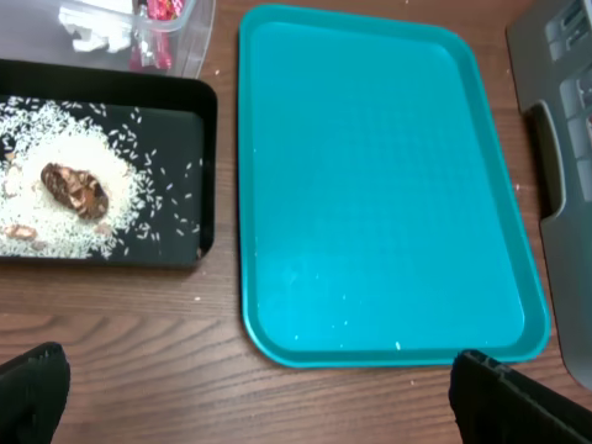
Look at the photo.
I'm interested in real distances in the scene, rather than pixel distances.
The point at (486, 392) from the point at (57, 194), distance? Answer: 34.1cm
Could you estimate how far the point at (526, 271) is from the camera? Answer: 43.2cm
Next: the point at (57, 194) or the point at (147, 86), which is closer to the camera? Answer: The point at (57, 194)
Relative to the camera, is the point at (169, 273) nearer than the point at (463, 188)? Answer: Yes
What is the true 3D distance from the point at (526, 271) to the point at (184, 320)? Answer: 34.7cm
What distance is the point at (184, 320) from the camera at? Answer: 33.4cm
